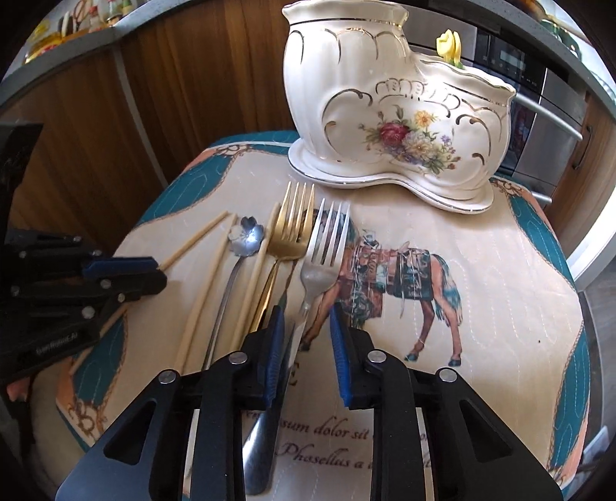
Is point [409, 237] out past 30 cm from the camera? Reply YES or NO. NO
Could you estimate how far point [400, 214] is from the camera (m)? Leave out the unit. 0.174
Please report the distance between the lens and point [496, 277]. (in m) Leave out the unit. 0.131
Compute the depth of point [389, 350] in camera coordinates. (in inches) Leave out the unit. 4.5
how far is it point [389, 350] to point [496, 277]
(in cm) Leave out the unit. 10.1
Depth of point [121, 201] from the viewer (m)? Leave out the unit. 0.377
